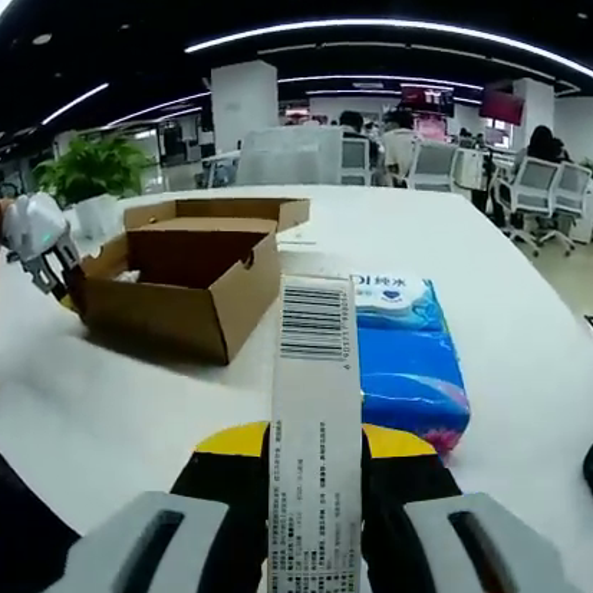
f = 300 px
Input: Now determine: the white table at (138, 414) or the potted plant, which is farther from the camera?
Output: potted plant
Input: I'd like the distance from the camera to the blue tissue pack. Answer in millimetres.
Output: 222
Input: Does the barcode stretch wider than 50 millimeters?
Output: No
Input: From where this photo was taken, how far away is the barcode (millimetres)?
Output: 100
